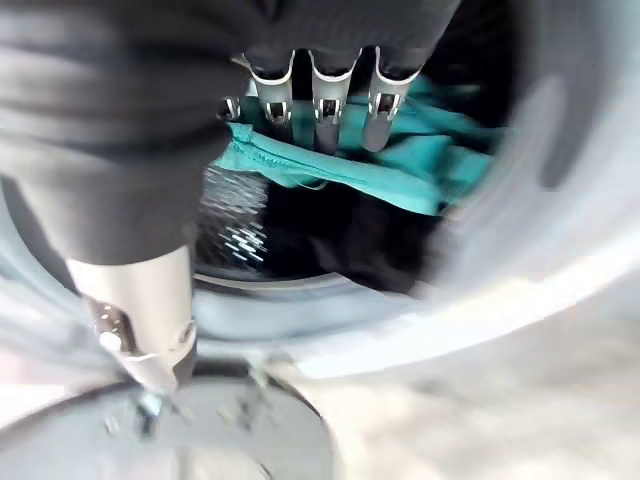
Checking: how far is point (277, 430) from my camera right now? Measure in inches. A rough figure will do. Reply in plain English.
Answer:
14 inches or so.
Range to point (186, 355)? Measure in inches. A rough figure will do. Reply in plain English.
Answer:
Looks like 4 inches.
How far back from the lens is point (205, 382)? Measure in inches. A rough figure will do. Reply in plain English.
Answer:
I'd estimate 13 inches.
Can you tell how far point (276, 27) is from the camera? Measure in inches. A rough figure will do. Reply in plain English.
Answer:
Estimated at 3 inches.
What's the z-distance of point (15, 328) from the camera? Measure in inches. A rough figure will do. Reply in plain English.
Answer:
Point (15, 328) sits about 9 inches away.
Distance from point (186, 355) to point (276, 27)? Measure in inches. A rough figure will do. Reply in plain English.
Answer:
They're about 3 inches apart.
Give me the direct distance from point (149, 239) to point (15, 328). Measure in inches. A rough figure will do. Reply in plain English.
Answer:
Roughly 10 inches in a straight line.
How far back from the lens is point (613, 119)? Measure in inches. A rough figure will do. Reply in plain English.
Answer:
Roughly 7 inches.
